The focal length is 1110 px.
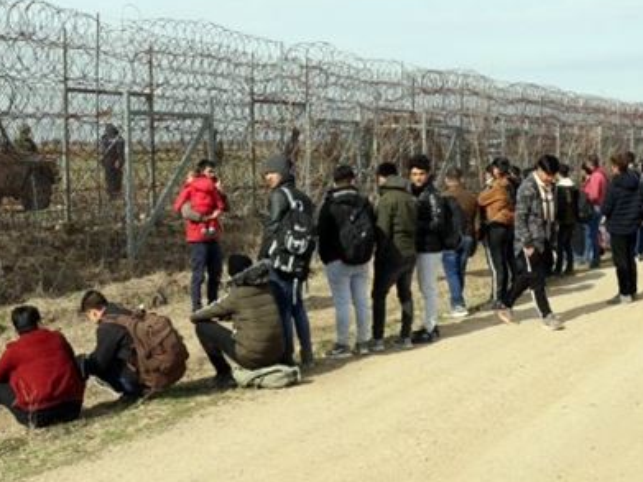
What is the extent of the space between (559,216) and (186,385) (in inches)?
228

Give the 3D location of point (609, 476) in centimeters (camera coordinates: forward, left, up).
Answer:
(545, -141, -116)

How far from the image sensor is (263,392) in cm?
761

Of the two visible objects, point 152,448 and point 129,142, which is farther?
point 129,142

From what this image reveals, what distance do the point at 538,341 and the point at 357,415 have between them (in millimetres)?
2846

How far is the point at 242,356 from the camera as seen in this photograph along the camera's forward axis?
763 cm

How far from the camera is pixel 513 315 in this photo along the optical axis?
10.7 m

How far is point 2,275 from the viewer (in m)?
11.1

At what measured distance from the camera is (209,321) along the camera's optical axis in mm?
7731

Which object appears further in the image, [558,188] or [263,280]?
[558,188]

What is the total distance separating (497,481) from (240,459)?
1378 millimetres

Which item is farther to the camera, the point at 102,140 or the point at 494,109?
the point at 494,109

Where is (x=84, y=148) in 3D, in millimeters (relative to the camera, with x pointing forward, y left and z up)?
(12476, 2670, 1038)

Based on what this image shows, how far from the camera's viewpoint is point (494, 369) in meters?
8.05

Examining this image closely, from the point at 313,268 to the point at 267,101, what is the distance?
2.62 meters

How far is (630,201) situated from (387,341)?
9.99 feet

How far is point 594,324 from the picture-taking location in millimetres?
9954

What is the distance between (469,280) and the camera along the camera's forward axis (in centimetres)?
1368

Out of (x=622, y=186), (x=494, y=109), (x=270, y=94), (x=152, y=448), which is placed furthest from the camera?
(x=494, y=109)

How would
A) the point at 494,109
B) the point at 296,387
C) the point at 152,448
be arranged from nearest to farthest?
1. the point at 152,448
2. the point at 296,387
3. the point at 494,109

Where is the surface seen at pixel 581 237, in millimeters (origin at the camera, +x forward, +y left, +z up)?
(14612, -3424, 43)

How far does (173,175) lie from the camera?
13347mm

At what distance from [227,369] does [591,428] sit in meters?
2.72
